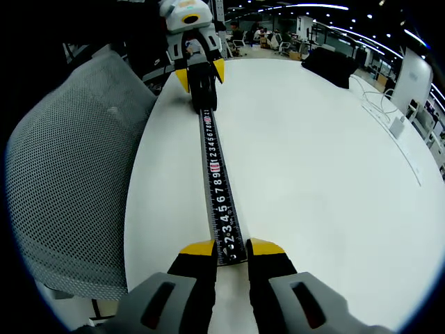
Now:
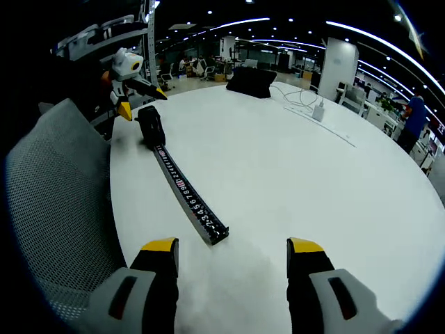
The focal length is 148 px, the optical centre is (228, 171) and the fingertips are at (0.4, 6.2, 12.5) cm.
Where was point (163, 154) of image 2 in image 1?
[208, 122]
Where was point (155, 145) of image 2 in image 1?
[202, 109]
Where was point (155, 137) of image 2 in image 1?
[204, 99]
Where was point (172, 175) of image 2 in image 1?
[208, 151]
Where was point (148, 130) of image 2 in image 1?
[197, 89]
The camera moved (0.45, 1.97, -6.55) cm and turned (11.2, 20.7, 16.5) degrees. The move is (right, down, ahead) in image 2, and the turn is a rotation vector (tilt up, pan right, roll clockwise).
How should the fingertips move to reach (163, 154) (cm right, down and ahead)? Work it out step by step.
Same point in image 1: (208, 122)
Lens distortion: too large to triangulate
Depth by eye ≈ 26.4 cm
Right of the camera ≈ -12.4 cm
Down from the camera ≈ -3.1 cm
From the fingertips = (right, down, depth) − fingertips = (-12.4, -3.1, 26.4) − (0.4, 6.2, 12.5) = (-12.8, -9.3, 13.9) cm
Between the fingers? no
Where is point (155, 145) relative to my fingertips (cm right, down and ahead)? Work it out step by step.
Same point in image 1: (202, 109)
Lens distortion: too large to triangulate
Depth by eye ≈ 28.6 cm
Right of the camera ≈ -15.6 cm
Down from the camera ≈ -5.4 cm
From the fingertips = (right, down, depth) − fingertips = (-15.6, -5.4, 28.6) − (0.4, 6.2, 12.5) = (-16.0, -11.6, 16.1) cm
Between the fingers? no
